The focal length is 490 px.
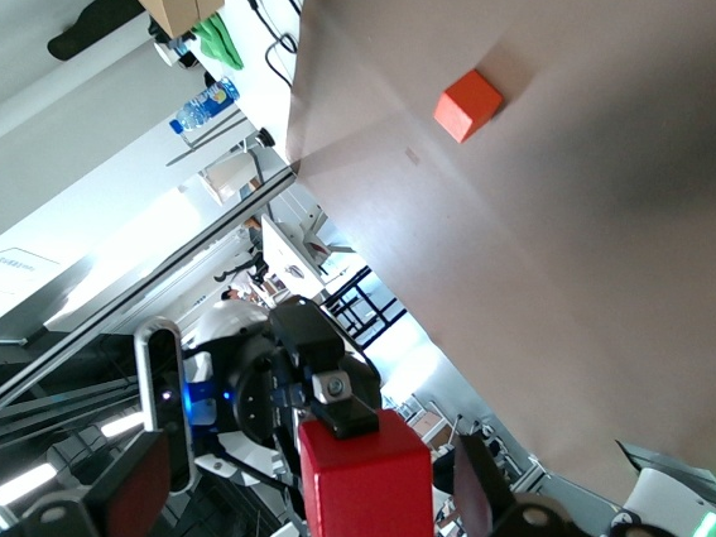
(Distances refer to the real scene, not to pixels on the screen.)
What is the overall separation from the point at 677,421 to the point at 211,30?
112.9 centimetres

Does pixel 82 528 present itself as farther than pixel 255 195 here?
No

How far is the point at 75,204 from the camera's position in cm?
244.3

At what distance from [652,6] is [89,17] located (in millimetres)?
2655

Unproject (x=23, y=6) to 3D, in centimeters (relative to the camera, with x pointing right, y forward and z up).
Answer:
(-146.9, 209.6, 114.7)

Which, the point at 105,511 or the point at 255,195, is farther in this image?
the point at 255,195

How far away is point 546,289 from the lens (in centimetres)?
74.3

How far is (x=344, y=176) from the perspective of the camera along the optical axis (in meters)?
1.130

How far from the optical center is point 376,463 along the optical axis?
176 millimetres

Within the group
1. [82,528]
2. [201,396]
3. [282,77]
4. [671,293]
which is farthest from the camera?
[282,77]

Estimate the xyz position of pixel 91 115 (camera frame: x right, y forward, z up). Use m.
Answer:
(-1.285, 2.313, 0.737)

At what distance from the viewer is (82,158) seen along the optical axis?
7.578ft

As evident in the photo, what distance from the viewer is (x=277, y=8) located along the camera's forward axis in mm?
819

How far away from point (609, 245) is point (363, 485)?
0.492 m

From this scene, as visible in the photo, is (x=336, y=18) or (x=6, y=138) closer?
(x=336, y=18)

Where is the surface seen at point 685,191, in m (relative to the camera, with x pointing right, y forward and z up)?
(0.289, 0.433, 0.068)

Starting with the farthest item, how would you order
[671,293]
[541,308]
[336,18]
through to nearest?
[541,308] → [336,18] → [671,293]

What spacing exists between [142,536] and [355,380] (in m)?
0.188

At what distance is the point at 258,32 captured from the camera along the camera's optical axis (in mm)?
944

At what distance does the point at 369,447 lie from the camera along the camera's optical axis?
0.609 feet

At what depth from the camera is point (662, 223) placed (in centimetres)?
47.7

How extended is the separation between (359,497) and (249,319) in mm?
223

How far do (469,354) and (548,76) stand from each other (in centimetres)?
91.9
